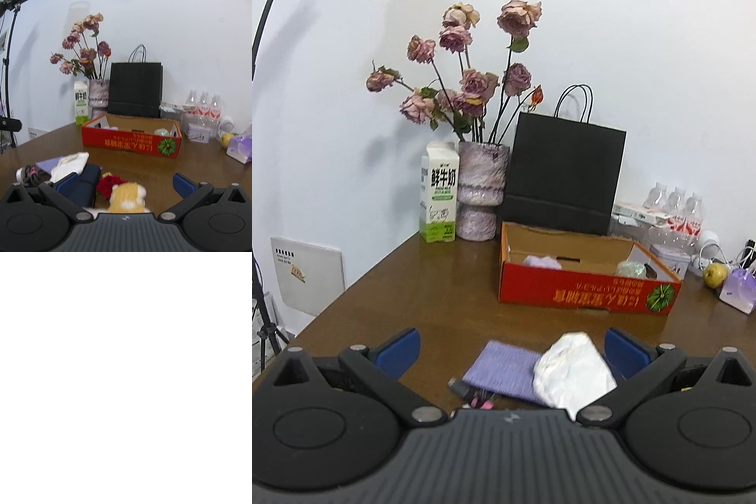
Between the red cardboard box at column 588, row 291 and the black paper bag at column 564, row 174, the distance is 30.2 centimeters.
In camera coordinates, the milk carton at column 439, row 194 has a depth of 63.3 centimeters.
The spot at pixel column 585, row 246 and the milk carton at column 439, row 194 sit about 35.5 centimeters from each other.
